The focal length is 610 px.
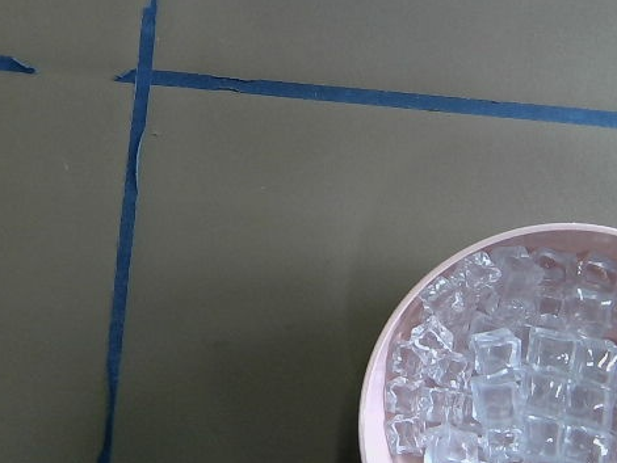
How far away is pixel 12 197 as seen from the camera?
0.41 metres

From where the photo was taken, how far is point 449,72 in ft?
1.26

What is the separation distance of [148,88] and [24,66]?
87 mm

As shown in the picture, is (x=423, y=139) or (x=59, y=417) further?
(x=59, y=417)

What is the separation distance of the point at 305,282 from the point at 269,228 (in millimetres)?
42

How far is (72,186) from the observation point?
1.347 feet

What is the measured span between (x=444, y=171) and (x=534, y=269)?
9.0cm

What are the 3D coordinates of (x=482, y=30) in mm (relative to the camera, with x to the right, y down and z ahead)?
(112, -129, 382)

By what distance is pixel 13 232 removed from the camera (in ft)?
1.36

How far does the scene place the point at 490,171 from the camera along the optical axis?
1.270 feet

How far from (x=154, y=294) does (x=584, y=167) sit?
0.961 feet

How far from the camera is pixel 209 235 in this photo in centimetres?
40.5

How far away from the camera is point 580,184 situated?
38.3 cm

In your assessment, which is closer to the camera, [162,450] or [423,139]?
[423,139]

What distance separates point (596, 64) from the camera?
14.84 inches

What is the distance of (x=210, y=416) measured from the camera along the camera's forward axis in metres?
0.41

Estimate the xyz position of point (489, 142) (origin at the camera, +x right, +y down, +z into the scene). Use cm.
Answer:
(11.6, -5.8, 38.6)

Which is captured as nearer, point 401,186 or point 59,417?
point 401,186

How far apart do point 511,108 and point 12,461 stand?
409 millimetres

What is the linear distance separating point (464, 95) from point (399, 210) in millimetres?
85

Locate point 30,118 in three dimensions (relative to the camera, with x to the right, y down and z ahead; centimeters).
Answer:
(-18.6, -7.6, 41.0)
